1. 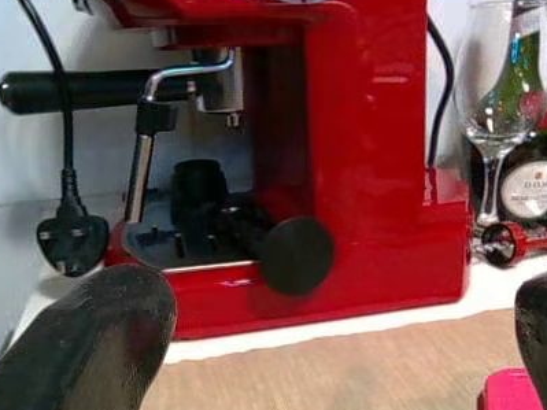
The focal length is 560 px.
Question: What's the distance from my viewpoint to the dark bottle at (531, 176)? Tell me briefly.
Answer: Roughly 19.4 inches from the viewpoint.

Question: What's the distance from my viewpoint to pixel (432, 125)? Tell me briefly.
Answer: Somewhere near 20.6 inches.

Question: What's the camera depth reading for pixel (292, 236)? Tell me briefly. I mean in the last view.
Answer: 13.1 inches or so.

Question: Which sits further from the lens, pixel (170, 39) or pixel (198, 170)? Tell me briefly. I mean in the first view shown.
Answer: The farther one is pixel (198, 170).

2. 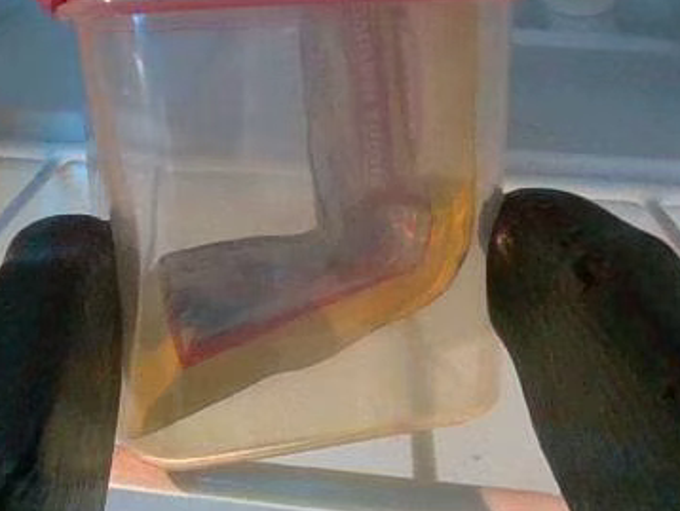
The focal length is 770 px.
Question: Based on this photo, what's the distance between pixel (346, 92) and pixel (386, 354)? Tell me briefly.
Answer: The distance is about 1.5 inches.

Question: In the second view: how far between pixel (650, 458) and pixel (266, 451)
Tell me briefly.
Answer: I'd say 2.2 inches.

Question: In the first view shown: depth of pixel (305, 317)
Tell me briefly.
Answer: The camera is 14.2 inches from pixel (305, 317).

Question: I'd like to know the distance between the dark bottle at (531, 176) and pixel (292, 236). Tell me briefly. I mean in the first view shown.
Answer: I'd say 10.8 inches.

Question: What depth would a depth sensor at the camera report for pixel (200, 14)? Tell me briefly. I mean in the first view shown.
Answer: Somewhere near 12.0 inches.

